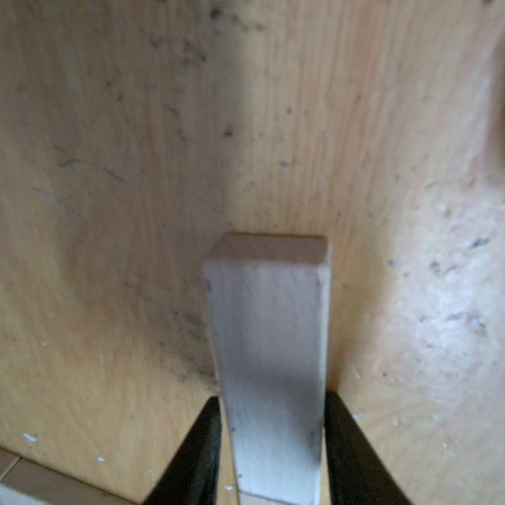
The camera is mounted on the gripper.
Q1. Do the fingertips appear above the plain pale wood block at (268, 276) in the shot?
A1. no

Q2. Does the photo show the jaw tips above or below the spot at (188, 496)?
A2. above

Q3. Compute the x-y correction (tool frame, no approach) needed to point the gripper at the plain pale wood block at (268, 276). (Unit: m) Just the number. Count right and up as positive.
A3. [0.000, 0.056]

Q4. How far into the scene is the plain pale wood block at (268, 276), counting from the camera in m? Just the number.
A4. 0.062

